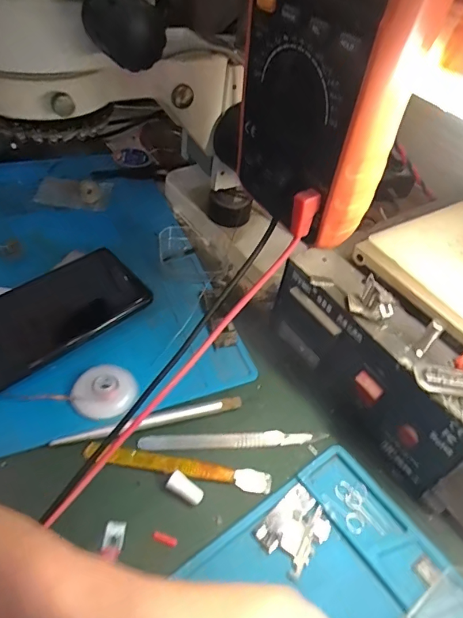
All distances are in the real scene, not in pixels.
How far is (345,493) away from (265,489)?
2.05 inches

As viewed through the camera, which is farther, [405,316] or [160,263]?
[160,263]

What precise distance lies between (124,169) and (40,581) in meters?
0.431

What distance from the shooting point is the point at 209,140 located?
0.337 meters

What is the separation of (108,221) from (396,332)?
0.976 feet

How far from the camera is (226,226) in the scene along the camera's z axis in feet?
1.438

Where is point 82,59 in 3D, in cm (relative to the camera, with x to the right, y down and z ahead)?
(-7.8, -13.0, 22.6)

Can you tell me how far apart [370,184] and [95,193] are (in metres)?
0.328

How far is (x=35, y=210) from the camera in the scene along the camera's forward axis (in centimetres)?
43.9

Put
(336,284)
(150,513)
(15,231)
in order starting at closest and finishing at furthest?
(150,513) < (336,284) < (15,231)

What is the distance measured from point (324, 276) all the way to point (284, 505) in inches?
5.87

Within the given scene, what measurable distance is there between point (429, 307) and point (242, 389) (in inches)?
5.66

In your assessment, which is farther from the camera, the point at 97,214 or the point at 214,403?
the point at 97,214

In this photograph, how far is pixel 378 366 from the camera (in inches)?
10.92

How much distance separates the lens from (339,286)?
0.970 feet

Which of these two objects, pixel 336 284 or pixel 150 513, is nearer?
pixel 150 513

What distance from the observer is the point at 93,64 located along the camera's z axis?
23.6 centimetres

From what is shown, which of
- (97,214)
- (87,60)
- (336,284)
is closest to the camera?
(87,60)

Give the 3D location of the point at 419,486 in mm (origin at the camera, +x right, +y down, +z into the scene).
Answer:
(121, 114, 288)

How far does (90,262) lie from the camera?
1.275 feet

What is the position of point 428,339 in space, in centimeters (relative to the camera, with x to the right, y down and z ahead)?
(11.6, 1.8, 25.8)

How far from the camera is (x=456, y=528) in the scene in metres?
0.281

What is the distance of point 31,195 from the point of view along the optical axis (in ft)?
1.452
